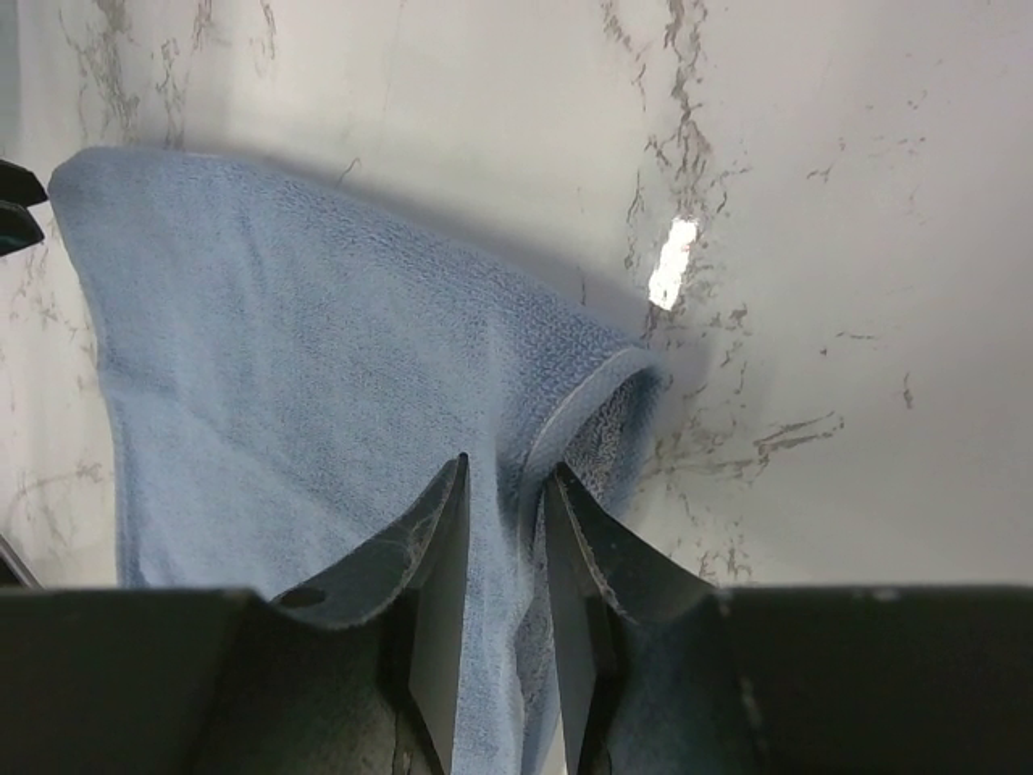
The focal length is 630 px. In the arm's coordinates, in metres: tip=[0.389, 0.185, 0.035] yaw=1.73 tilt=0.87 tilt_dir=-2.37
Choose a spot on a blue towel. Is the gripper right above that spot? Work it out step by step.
Blue towel: pixel (307, 347)
Spot straight below the gripper: (506, 476)
Offset right in the picture ≈ -0.094 m
Offset up in the picture ≈ 0.023 m
Picture right, in the arm's axes = (cos(yaw), sin(yaw)) = (cos(1.73), sin(1.73)) = (-0.159, 0.987)
Picture up, in the arm's axes = (-sin(yaw), cos(yaw)) = (-0.987, -0.159)
Move = offset right × picture right + offset up × picture up = -0.094 × (-0.159, 0.987) + 0.023 × (-0.987, -0.159) = (-0.008, -0.096) m
Target = tip + move = (0.389, 0.185) + (-0.008, -0.096) = (0.381, 0.089) m
Length of the move = √((-0.008)² + (-0.096)²) = 0.096 m
Lined up (within 0.02 m)? 0.096 ≥ 0.02, so no
